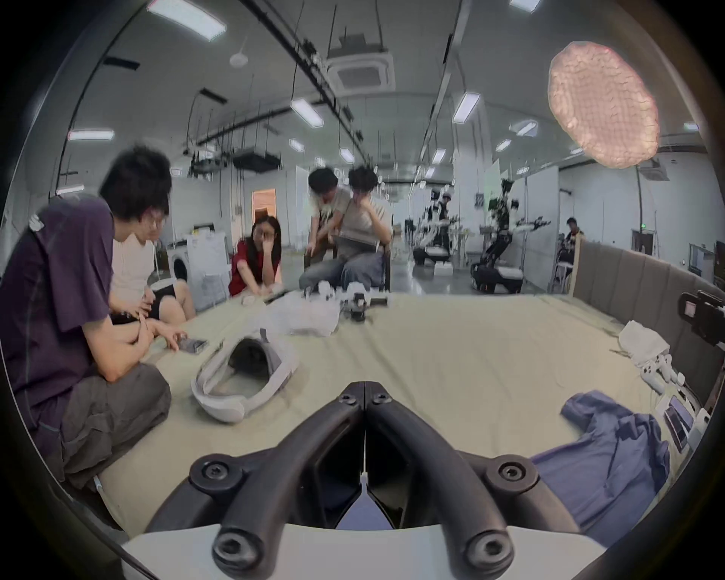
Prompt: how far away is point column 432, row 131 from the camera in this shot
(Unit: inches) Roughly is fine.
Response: about 208 inches

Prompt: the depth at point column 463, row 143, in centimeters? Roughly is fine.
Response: about 469 centimeters

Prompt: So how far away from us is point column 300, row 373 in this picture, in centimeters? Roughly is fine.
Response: about 47 centimeters

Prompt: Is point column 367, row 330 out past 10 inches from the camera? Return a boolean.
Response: true

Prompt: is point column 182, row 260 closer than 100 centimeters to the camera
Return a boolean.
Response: false

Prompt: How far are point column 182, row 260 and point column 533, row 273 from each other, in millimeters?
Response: about 4723 millimeters

